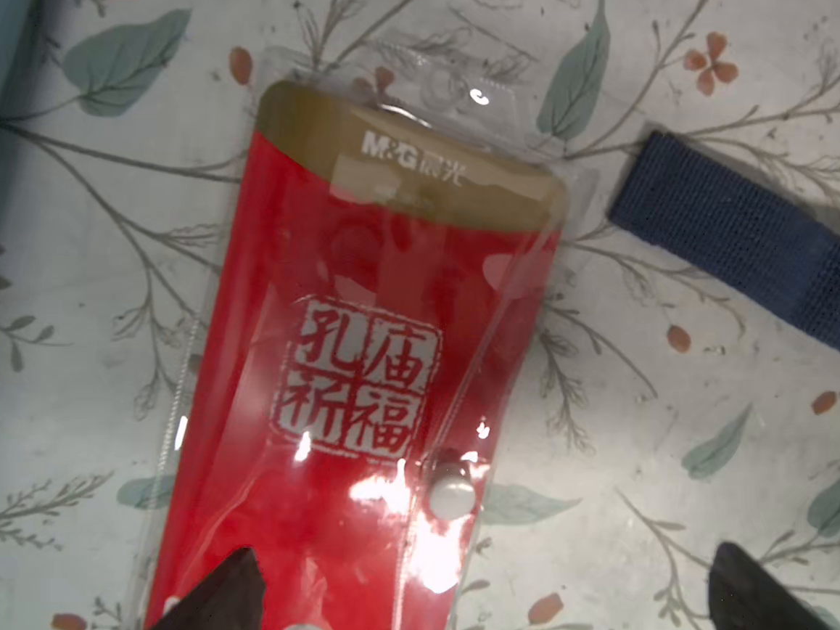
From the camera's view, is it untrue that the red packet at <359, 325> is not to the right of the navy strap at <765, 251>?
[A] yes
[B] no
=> [B] no
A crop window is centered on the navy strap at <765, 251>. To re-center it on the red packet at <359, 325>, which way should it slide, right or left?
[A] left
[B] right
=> [A] left
